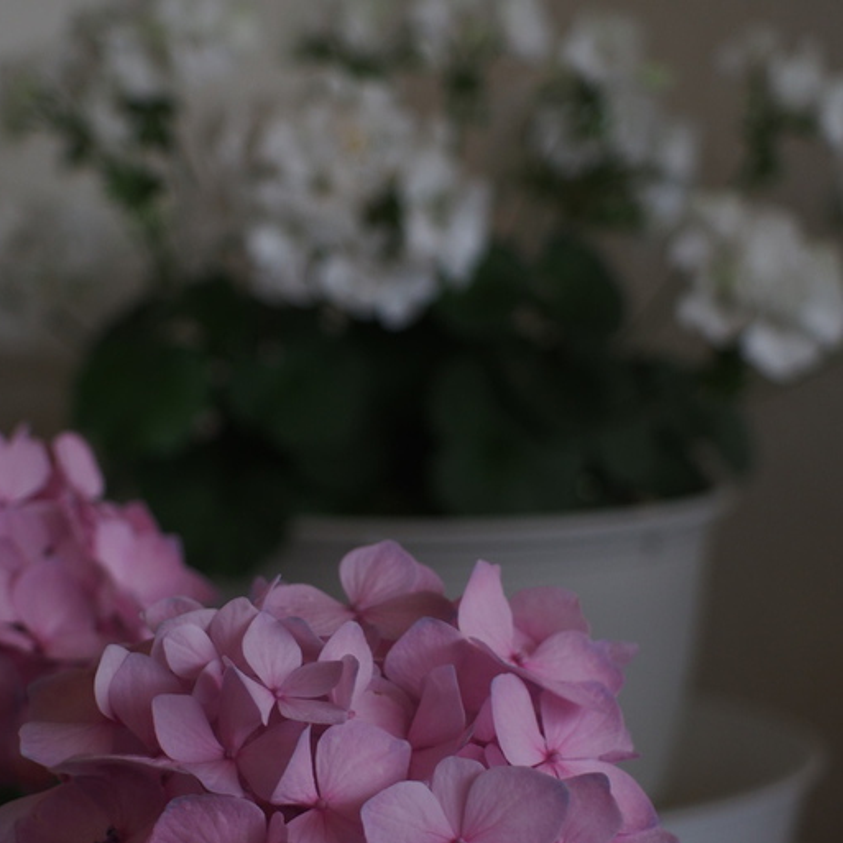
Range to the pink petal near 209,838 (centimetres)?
34.0 cm
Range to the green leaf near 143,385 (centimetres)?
62.9 cm
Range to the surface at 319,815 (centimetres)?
34.2 cm
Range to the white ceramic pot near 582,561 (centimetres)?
60.7 cm
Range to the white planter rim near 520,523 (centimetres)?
59.2 cm
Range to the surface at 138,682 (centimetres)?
35.1 cm
